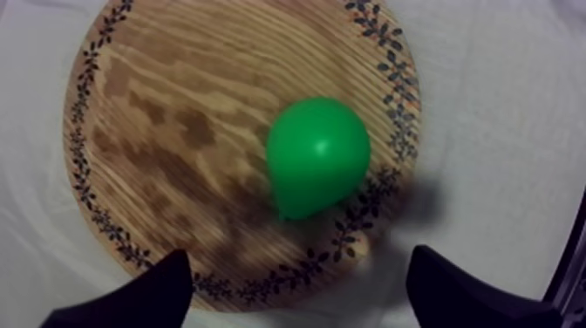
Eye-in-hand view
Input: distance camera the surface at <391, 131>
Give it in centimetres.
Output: 24.0 centimetres
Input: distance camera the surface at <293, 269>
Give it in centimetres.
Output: 27.1 centimetres
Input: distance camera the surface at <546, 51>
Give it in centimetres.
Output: 21.7 centimetres
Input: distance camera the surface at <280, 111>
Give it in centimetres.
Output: 26.7 centimetres
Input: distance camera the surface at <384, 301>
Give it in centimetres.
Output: 26.4 centimetres
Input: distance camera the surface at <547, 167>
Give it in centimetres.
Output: 22.8 centimetres
